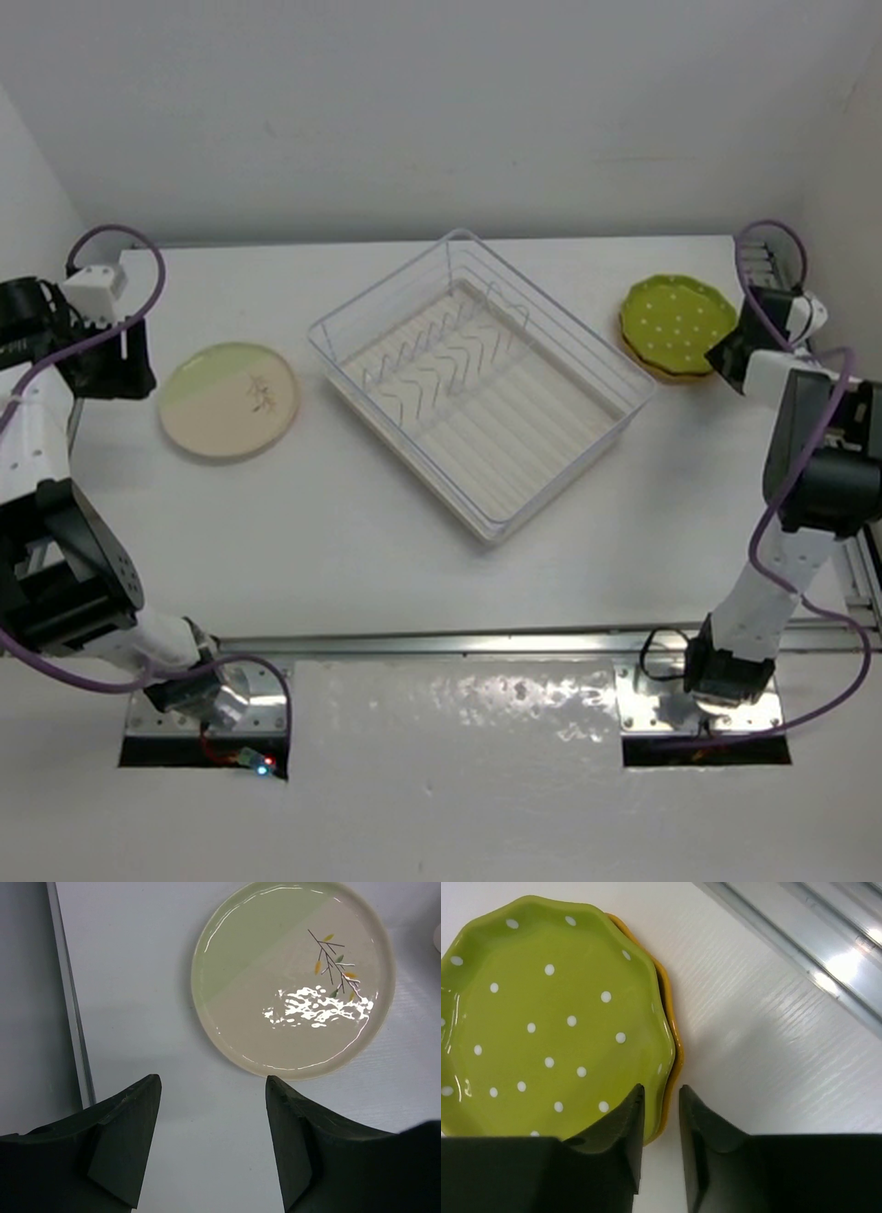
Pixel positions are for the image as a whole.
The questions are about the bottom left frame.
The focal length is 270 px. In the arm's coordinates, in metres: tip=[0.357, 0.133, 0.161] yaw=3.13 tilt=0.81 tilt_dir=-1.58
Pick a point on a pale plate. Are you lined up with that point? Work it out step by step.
Pale plate: at (293, 979)
Spot straight below the gripper: (217, 1054)
Error right in the picture ≈ 0.079 m
Error up in the picture ≈ 0.081 m
Picture right, in the arm's axes = (cos(yaw), sin(yaw)) = (cos(3.13), sin(3.13)) = (-1.000, 0.012)
Picture up, in the arm's axes = (-sin(yaw), cos(yaw)) = (-0.012, -1.000)
Move = error right · picture right + error up · picture up = 0.079 · (-1.000, 0.012) + 0.081 · (-0.012, -1.000) = (-0.080, -0.080) m
Goal = tip + move = (0.357, 0.133) + (-0.080, -0.080) = (0.277, 0.053) m
Distance to move = √((-0.080)² + (-0.080)²) = 0.113 m
Lined up (within 0.02 m)? 0.113 ≥ 0.02, so no
